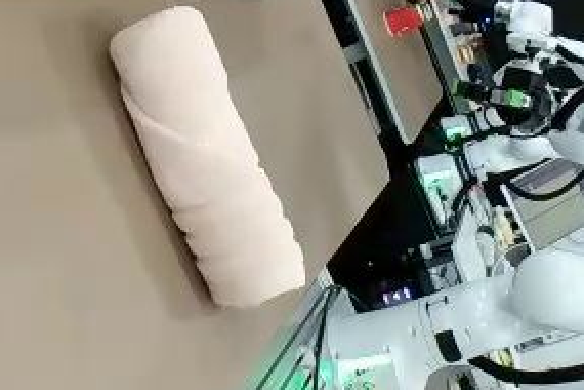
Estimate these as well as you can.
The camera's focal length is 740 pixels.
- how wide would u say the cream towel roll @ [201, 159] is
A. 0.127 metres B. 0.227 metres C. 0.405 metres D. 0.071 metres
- D.
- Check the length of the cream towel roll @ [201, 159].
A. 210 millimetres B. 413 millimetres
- A.
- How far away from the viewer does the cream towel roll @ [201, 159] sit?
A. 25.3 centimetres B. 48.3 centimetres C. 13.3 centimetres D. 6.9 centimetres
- B.
